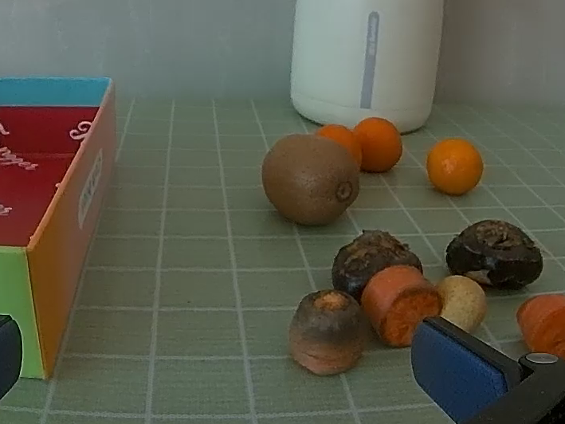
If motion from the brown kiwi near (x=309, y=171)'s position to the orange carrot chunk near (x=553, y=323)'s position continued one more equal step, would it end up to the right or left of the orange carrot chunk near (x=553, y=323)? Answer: Right.
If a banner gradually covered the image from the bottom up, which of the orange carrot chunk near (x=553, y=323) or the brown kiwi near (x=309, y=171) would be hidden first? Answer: The orange carrot chunk.
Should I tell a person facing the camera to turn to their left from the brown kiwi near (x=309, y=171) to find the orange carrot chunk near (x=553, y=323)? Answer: Yes.
